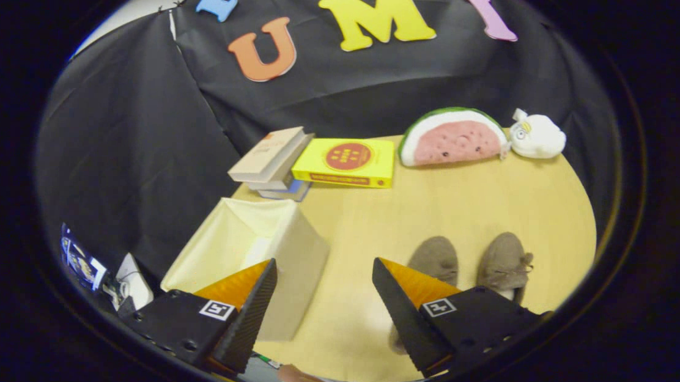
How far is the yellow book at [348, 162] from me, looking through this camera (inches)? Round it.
20 inches
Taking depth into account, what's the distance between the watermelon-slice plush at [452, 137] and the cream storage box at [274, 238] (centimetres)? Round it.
45 centimetres
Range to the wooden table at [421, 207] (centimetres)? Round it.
39 centimetres
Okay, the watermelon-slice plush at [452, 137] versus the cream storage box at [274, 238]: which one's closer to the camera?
The cream storage box
